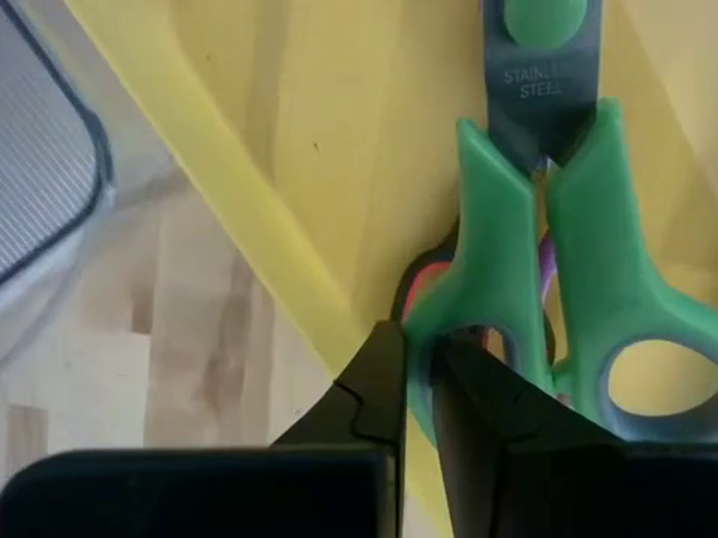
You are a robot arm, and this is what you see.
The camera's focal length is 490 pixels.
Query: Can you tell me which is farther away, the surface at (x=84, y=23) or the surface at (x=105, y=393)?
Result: the surface at (x=105, y=393)
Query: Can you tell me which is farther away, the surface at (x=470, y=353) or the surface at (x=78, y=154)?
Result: the surface at (x=78, y=154)
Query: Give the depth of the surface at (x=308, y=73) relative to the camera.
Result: 207 mm
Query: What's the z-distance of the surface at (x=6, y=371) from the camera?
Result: 231 mm
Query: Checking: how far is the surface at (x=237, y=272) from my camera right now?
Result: 223 mm
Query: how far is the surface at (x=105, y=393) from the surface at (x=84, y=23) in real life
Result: 162 mm
